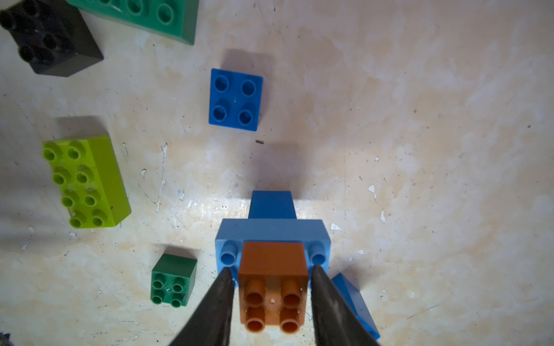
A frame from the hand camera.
> Do you know how wide the orange-brown brick is? Tell me briefly.
That'd be about 2.9 centimeters.
